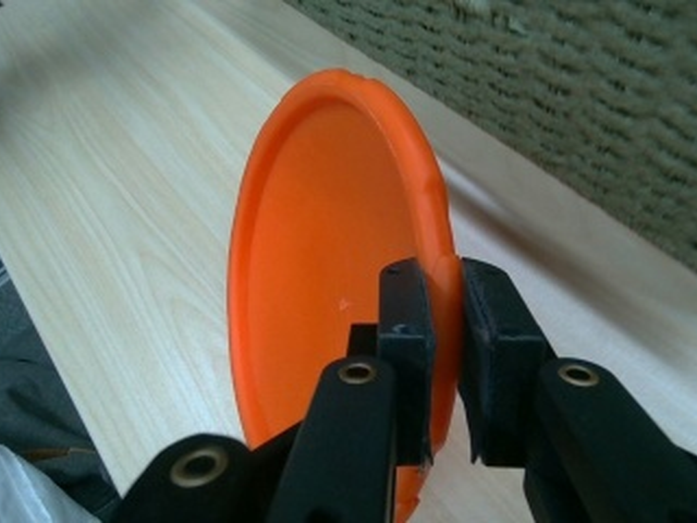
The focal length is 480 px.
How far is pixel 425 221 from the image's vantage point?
9.7cm

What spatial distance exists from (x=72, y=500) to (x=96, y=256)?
17.0 cm

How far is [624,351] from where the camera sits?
18.5 cm

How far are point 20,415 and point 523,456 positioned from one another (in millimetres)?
396

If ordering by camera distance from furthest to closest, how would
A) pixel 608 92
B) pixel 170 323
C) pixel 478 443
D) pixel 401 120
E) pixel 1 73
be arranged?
1. pixel 1 73
2. pixel 170 323
3. pixel 608 92
4. pixel 401 120
5. pixel 478 443

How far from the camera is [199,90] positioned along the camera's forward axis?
1.075ft

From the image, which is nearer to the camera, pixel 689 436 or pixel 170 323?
pixel 689 436

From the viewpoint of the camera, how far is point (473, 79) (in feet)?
0.734

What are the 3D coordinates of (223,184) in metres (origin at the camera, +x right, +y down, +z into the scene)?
(-0.073, -0.046, 0.286)

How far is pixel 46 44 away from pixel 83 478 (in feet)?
1.102

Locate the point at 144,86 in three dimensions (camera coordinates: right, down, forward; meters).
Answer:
(-0.142, -0.124, 0.346)

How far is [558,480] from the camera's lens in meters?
0.063

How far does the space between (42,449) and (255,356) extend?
23.5 centimetres

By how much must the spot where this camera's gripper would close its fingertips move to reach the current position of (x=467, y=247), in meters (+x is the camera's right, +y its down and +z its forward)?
(0.038, -0.013, 0.114)

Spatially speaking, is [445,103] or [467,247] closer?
[467,247]

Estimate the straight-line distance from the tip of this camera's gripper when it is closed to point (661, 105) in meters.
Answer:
0.109

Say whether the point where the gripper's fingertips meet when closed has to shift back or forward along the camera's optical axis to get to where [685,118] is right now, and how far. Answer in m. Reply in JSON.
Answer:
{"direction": "forward", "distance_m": 0.032}

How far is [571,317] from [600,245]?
0.037m

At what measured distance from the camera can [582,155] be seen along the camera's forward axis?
7.73 inches

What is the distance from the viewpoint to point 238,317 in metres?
0.219

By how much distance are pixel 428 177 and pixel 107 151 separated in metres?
0.292

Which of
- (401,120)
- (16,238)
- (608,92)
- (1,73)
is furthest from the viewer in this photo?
(1,73)

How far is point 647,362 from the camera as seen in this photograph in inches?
7.11

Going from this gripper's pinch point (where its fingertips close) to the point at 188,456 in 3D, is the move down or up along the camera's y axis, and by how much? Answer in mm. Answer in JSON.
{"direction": "down", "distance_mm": 17}

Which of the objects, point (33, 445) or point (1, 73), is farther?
point (1, 73)

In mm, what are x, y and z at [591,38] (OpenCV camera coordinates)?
(82, -75, 152)

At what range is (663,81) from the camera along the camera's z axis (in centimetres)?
14.0
